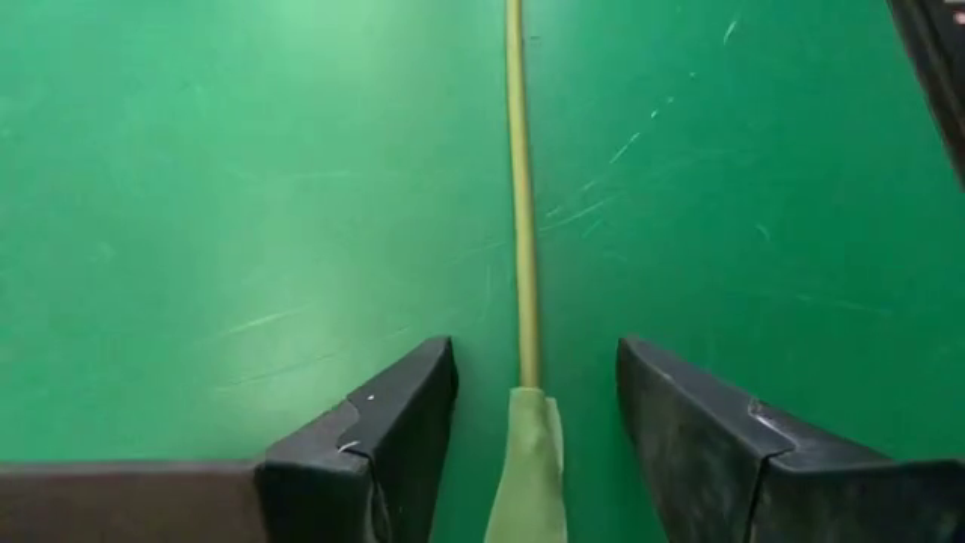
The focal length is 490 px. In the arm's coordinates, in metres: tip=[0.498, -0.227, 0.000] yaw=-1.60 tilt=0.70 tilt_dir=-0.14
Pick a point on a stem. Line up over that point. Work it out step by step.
Stem: pixel (520, 198)
Spot straight below the gripper: (532, 361)
Error right in the image ~ -0.003 m
Error up in the image ~ 0.036 m
Image right, in the arm's axes = (cos(yaw), sin(yaw)) = (cos(-1.60), sin(-1.60)) = (-0.029, -1.000)
Image up, in the arm's axes = (-sin(yaw), cos(yaw)) = (1.000, -0.029)
Move = error right * image right + error up * image up = -0.003 * (-0.029, -1.000) + 0.036 * (1.000, -0.029) = (0.036, 0.002) m
New position = tip + move = (0.498, -0.227) + (0.036, 0.002) = (0.534, -0.225) m
Distance to move = sqrt(0.036**2 + 0.002**2) = 0.036 m
Lined up to begin with (within 0.02 m)? 0.036 >= 0.02, so no
